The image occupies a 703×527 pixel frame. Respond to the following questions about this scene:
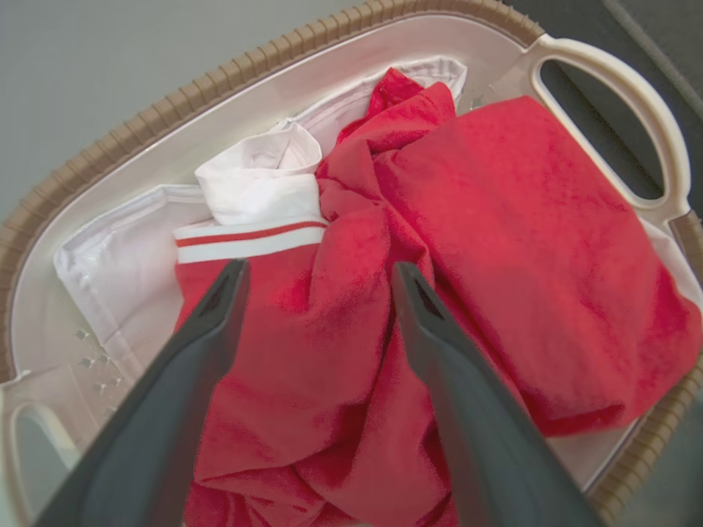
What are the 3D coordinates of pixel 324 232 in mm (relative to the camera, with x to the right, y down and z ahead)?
(-10, -12, 131)

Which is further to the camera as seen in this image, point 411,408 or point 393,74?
point 393,74

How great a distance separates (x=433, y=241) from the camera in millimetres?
139

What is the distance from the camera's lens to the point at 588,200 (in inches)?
6.47

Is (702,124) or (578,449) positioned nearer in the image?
(578,449)

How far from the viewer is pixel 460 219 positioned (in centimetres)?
14.7

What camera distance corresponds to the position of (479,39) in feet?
0.658

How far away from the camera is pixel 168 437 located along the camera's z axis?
58mm

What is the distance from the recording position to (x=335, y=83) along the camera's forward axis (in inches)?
7.80

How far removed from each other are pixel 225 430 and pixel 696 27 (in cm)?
36.9

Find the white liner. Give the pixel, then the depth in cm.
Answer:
(127, 263), 16.3 cm

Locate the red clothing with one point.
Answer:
(501, 242)

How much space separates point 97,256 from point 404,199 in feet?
0.448

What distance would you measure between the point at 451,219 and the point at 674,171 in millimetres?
123

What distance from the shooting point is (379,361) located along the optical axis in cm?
13.3

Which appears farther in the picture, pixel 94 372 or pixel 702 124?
pixel 702 124

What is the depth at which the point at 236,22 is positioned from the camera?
0.316 metres

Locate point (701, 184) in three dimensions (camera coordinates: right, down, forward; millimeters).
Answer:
(284, -65, 304)

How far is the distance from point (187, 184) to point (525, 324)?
0.545ft
